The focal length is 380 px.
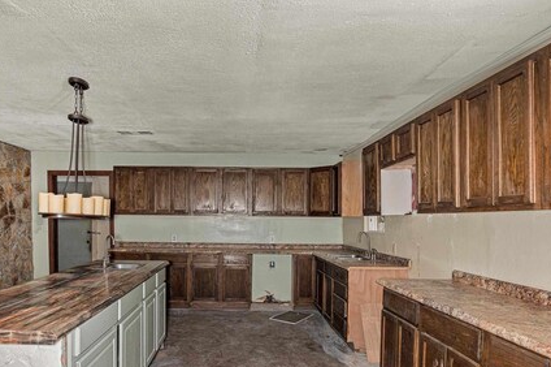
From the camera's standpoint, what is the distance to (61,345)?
5.14 ft

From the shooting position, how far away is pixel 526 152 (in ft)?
7.21

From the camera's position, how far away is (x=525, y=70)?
2.24 meters

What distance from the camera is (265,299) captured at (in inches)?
228

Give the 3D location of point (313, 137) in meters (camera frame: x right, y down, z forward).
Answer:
(0.45, -0.56, 4.98)

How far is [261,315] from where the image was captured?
5277 millimetres

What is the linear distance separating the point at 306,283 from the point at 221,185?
6.36 feet

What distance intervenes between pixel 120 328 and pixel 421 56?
8.59ft

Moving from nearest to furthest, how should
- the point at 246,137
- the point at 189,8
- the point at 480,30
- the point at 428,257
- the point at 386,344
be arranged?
the point at 189,8 → the point at 480,30 → the point at 386,344 → the point at 428,257 → the point at 246,137

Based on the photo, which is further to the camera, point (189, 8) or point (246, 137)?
point (246, 137)

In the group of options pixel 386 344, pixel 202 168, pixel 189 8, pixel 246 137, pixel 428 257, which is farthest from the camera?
pixel 202 168

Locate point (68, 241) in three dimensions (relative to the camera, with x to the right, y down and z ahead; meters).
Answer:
(-3.88, 1.08, 6.67)

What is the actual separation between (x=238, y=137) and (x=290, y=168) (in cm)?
138

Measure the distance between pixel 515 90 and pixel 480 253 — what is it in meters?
1.23

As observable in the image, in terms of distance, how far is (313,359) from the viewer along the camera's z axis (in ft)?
12.2

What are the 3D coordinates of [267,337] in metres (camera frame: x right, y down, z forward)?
(-0.11, 1.77, 4.31)

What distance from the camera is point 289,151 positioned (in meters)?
5.99

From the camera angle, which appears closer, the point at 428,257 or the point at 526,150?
the point at 526,150

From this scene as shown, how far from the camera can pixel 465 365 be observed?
6.82 feet

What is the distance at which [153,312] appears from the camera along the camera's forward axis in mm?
3287

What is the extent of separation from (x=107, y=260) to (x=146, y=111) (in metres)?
1.48

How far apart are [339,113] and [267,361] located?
250 cm

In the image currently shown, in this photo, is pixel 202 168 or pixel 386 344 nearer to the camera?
pixel 386 344
